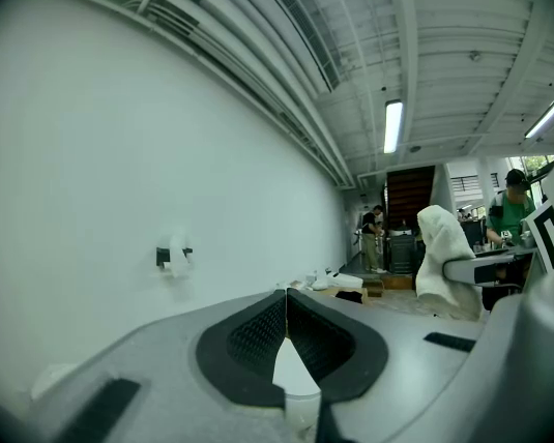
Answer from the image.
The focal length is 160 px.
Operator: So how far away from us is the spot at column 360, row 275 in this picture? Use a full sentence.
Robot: Measured from the camera, the spot at column 360, row 275 is 3.22 metres away.
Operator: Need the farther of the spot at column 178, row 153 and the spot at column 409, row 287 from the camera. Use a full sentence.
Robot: Depth comparison of the spot at column 178, row 153 and the spot at column 409, row 287: the farther is the spot at column 409, row 287.
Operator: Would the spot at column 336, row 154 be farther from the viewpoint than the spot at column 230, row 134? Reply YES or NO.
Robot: YES
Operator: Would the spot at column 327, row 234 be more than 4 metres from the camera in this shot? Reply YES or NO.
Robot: NO
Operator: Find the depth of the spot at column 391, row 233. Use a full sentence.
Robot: From the lens, the spot at column 391, row 233 is about 3.39 metres away.
